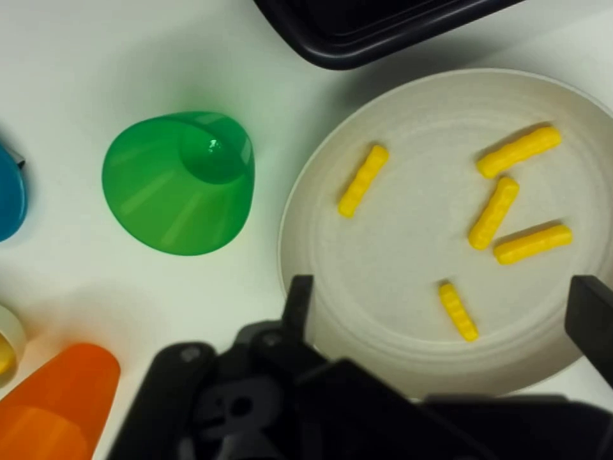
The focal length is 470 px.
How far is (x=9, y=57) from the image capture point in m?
0.307

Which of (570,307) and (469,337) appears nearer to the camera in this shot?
(570,307)

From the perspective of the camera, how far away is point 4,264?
378 mm

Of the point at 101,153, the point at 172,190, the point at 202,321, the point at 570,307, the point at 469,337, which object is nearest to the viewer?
the point at 570,307

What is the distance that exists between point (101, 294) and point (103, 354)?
2.29 inches

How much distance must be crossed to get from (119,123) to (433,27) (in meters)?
0.207

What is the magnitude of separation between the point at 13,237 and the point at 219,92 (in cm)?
19.5

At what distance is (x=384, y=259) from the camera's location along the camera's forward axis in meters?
0.345

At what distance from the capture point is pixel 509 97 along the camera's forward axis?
27.5 cm

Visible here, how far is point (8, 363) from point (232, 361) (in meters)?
0.341

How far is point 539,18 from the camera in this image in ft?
0.879

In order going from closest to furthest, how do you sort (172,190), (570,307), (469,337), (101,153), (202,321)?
(570,307) → (172,190) → (101,153) → (469,337) → (202,321)

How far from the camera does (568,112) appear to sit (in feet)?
0.880

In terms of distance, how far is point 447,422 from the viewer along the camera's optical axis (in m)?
0.080

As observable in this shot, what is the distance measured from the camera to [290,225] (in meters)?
0.319

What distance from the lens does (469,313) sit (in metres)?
0.360

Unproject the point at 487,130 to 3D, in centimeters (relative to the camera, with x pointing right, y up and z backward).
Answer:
(11.8, 6.5, -29.6)

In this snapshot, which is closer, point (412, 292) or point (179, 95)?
point (179, 95)

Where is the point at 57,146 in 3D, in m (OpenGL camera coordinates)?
(-0.166, 0.056, -0.331)

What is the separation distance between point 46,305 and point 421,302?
0.973 ft

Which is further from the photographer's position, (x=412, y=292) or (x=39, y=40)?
(x=412, y=292)

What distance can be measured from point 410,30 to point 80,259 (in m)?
0.288

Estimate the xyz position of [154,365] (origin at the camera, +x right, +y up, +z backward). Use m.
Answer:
(-0.034, -0.030, -0.109)
